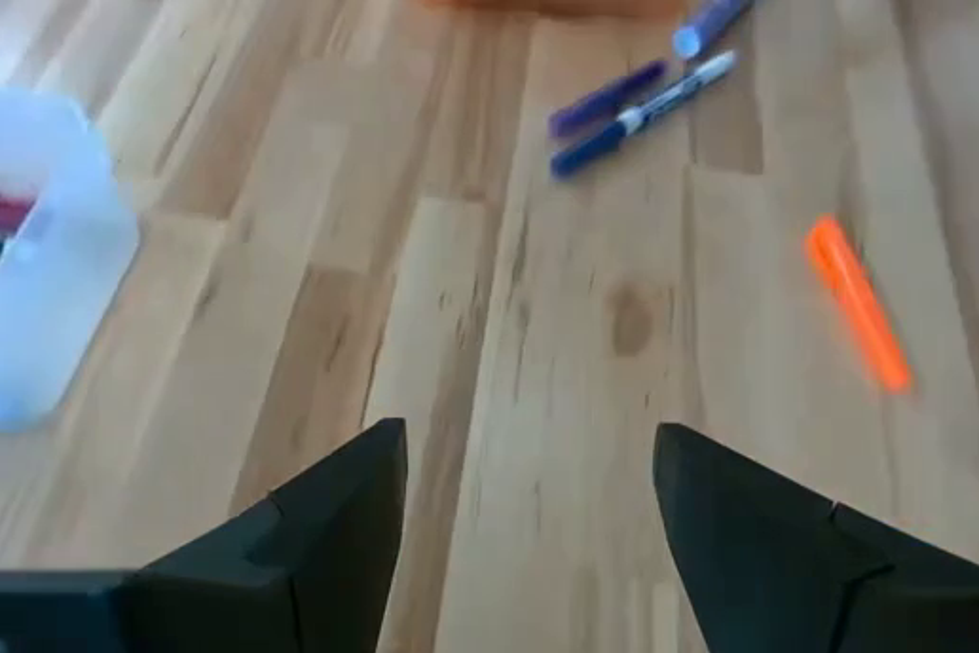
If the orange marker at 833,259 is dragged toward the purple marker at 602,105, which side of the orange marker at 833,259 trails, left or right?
right
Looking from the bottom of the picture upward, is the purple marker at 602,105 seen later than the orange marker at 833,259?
yes
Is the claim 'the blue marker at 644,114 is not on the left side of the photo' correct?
yes
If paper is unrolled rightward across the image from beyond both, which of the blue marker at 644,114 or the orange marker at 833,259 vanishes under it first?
the blue marker
